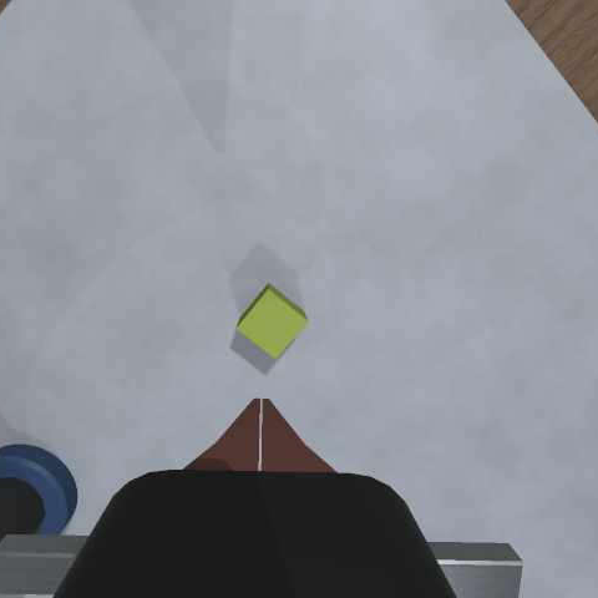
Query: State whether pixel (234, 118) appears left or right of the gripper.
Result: Left.
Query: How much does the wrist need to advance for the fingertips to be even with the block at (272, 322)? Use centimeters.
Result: Approximately 9.8 cm.
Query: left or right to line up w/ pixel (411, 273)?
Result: Confirmed: right.
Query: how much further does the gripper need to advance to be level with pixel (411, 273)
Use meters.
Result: 0.132 m.
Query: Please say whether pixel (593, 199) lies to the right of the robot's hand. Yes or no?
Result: yes
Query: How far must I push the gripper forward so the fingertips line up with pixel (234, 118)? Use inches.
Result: It's 5.2 in.
